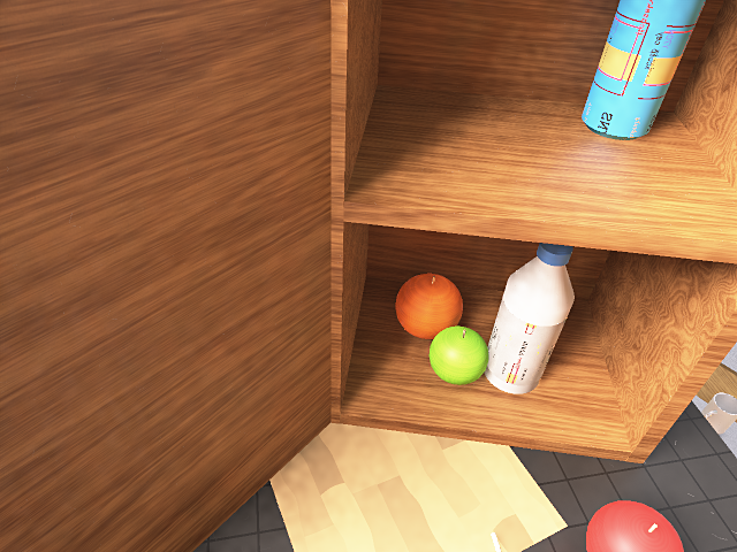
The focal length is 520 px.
Looking through the camera, the bottle near (530,320) is about 19.8 in away.
Weighing point (609,361) against point (674,83) for camera distance, the nearer is point (674,83).
A straight line from point (640,199) to the bottle near (530,320) would be 6.2 in long.
